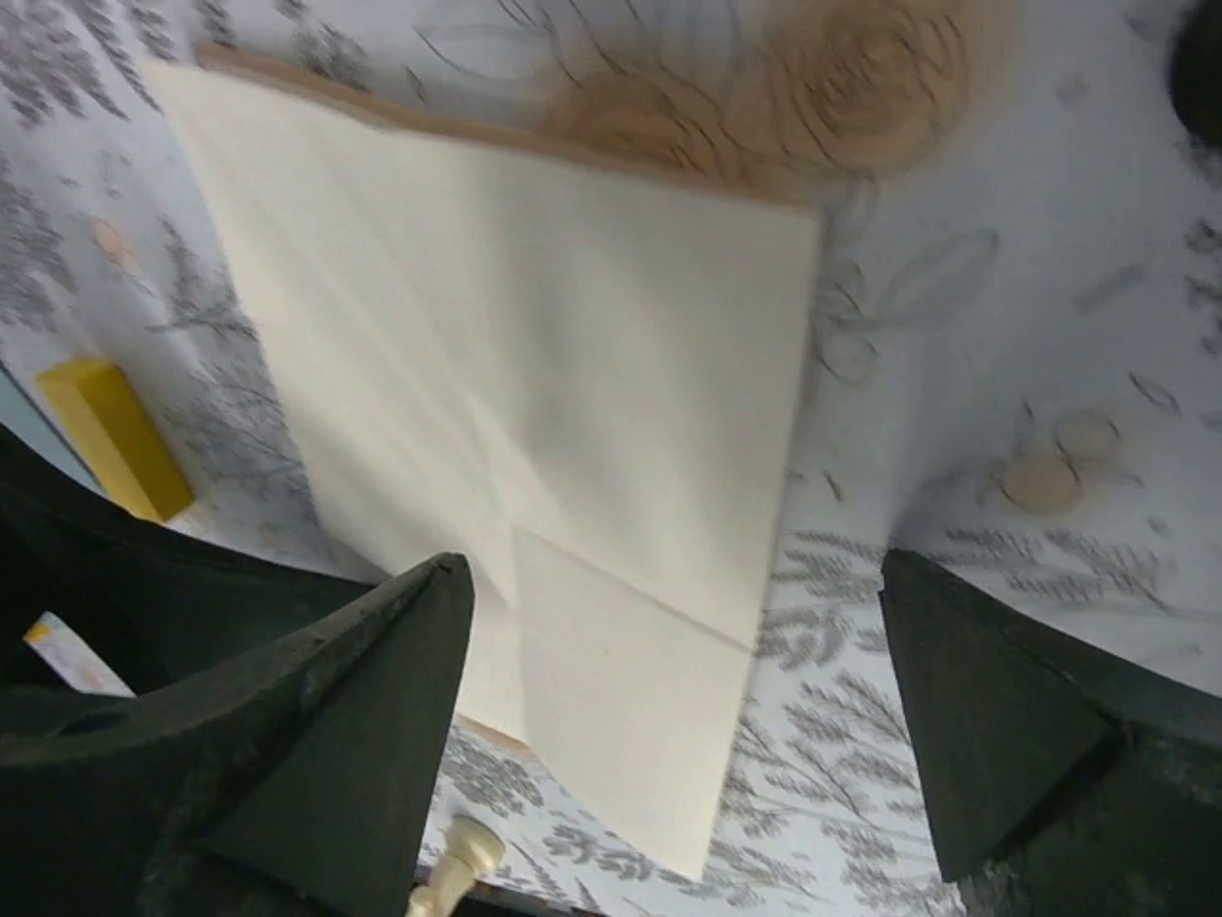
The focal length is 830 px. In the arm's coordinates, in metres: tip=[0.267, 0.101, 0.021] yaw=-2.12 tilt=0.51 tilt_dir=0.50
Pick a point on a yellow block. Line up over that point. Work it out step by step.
Yellow block: at (104, 419)
Going straight down, the gripper lands at: (717, 514)
Offset right in the image ~ -0.188 m
Offset up in the image ~ -0.022 m (as if seen from straight overhead; perspective puts the point's pixel above the landing spot)
Image right, in the arm's axes = (cos(yaw), sin(yaw)) = (cos(-2.12), sin(-2.12)) = (-0.522, -0.853)
Image up, in the arm's axes = (-sin(yaw), cos(yaw)) = (0.853, -0.522)
Move = offset right * image right + offset up * image up = -0.188 * (-0.522, -0.853) + (-0.022) * (0.853, -0.522) = (0.079, 0.172) m
Goal = tip + move = (0.267, 0.101) + (0.079, 0.172) = (0.346, 0.273) m
Length of the move = sqrt(0.079**2 + 0.172**2) = 0.189 m
Lined up before the move (within 0.02 m)? 0.189 >= 0.02, so no
